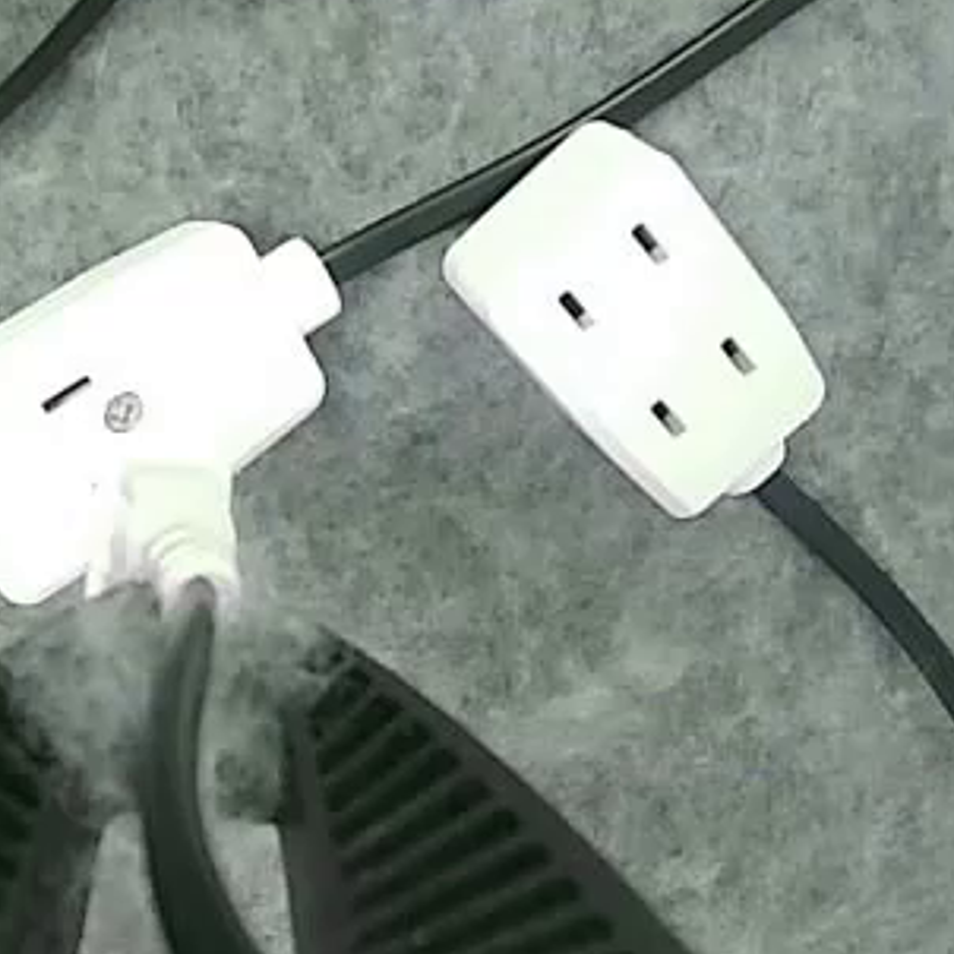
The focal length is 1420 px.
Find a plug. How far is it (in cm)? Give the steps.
Pixel: (604, 273)
Opposite edges: (521, 180), (778, 459)
Apparent size = sqrt((778 - 521)**2 + (459 - 180)**2) = 379 px
Real size ~ 5.2 cm
Depth = focal length * real size / apparent size = 1420 * 5.2 / 379 = 19.5 cm
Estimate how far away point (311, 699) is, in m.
0.12
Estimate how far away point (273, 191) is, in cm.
19.0
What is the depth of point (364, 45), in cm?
18.7
